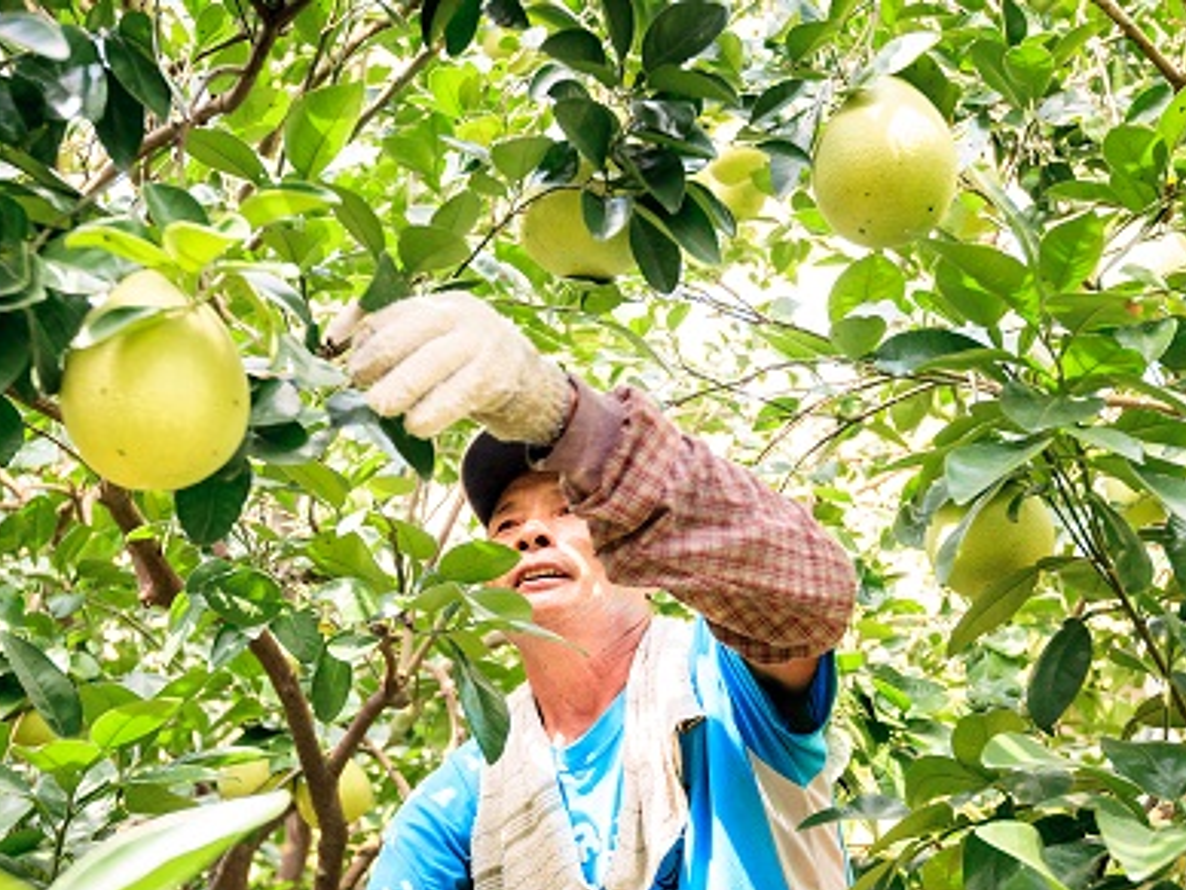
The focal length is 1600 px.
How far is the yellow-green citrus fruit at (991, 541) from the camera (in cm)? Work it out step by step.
Edge pixels: (925, 547), (1056, 547)
Real size ≈ 16.1 cm
Size in the image = 1056 − 925 = 131 px
Depth = focal length × real size ÷ size in the image = 1600 × 16.1 ÷ 131 = 196.6 cm
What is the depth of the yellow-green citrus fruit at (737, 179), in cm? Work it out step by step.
Edge pixels: (737, 146), (737, 221)
Real size ≈ 12.0 cm
Size in the image = 221 − 146 = 75 px
Depth = focal length × real size ÷ size in the image = 1600 × 12.0 ÷ 75 = 256.0 cm
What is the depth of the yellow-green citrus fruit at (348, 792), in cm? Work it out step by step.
Edge pixels: (298, 812), (372, 785)
Real size ≈ 14.6 cm
Size in the image = √((372 − 298)² + (812 − 785)²) = 79 px
Depth = focal length × real size ÷ size in the image = 1600 × 14.6 ÷ 79 = 295.7 cm
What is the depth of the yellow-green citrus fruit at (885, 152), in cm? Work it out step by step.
Edge pixels: (885, 77), (885, 248)
Real size ≈ 20.2 cm
Size in the image = 248 − 77 = 171 px
Depth = focal length × real size ÷ size in the image = 1600 × 20.2 ÷ 171 = 189.0 cm
